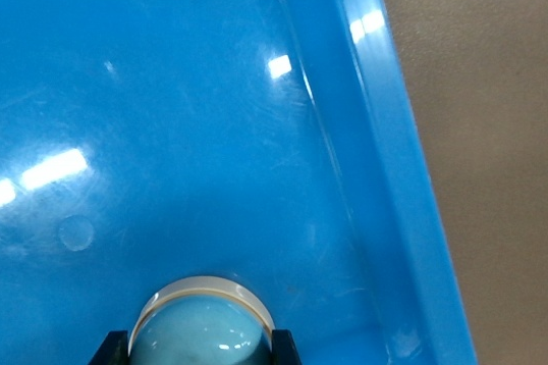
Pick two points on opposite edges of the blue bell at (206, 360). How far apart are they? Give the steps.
Real size ≈ 5.2 cm
Endpoints: (129, 360), (270, 360)
Size in pixels = 270 − 129 = 141 px
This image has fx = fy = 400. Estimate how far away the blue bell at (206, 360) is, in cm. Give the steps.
Distance from the camera = focal length × real size / size in pixels = 400 × 5.2 / 141 = 14.8 cm
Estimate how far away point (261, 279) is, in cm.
17.2
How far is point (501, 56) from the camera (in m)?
0.157
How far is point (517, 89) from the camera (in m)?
0.159
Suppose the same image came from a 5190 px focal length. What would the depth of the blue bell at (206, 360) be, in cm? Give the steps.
Distance from the camera = focal length × real size / size in pixels = 5190 × 5.2 / 141 = 191.4 cm
